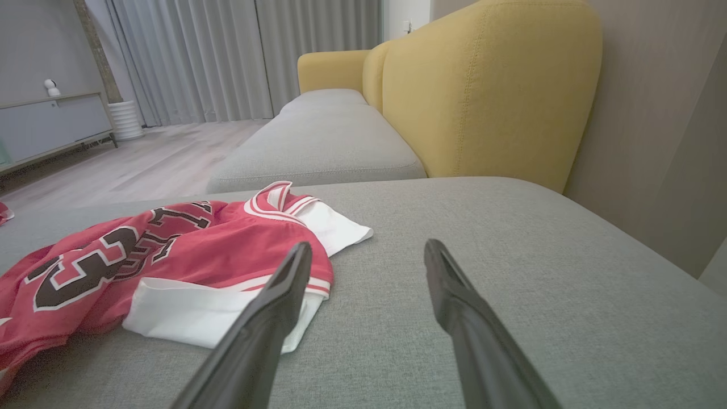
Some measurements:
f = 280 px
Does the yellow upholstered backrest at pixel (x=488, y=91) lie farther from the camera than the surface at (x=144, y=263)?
yes
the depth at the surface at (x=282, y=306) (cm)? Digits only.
8.3
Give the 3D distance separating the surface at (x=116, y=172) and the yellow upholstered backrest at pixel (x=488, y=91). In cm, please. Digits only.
236.6
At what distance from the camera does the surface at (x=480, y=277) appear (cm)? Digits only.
26.0
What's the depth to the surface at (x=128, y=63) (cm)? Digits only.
314.8
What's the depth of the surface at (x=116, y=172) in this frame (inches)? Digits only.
74.1
